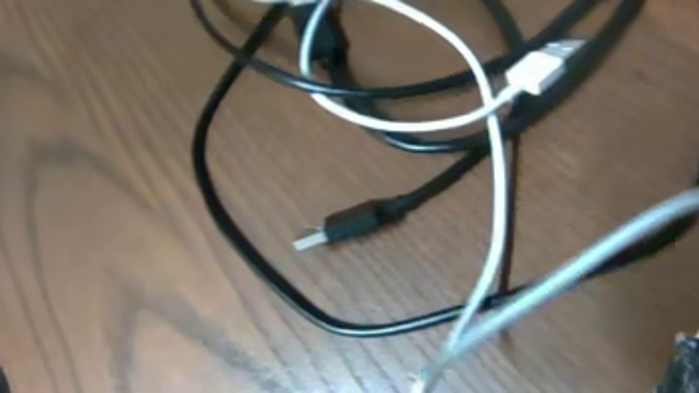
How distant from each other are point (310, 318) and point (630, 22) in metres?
0.16

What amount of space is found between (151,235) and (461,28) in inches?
6.34

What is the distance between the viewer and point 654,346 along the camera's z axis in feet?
0.64

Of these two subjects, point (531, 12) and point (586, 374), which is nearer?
point (586, 374)

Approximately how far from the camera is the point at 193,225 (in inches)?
11.02

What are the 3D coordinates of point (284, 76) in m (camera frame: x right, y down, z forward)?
(-0.027, -0.051, 0.270)

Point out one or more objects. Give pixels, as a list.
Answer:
- white cable [499,167]
- black cable [203,149]

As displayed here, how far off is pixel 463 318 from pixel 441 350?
1.3 centimetres

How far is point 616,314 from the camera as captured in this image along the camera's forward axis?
7.98 inches

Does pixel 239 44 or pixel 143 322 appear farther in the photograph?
pixel 239 44

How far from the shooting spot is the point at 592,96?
0.23 meters

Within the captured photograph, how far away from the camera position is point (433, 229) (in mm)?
235

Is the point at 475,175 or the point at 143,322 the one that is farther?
the point at 143,322

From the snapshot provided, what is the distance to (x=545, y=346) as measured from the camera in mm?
209

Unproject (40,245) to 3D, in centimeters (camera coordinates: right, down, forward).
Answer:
(-15.6, 2.4, 31.7)

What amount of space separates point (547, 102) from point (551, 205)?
3.8 centimetres

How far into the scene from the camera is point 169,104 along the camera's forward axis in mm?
307

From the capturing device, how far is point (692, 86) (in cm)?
21.3
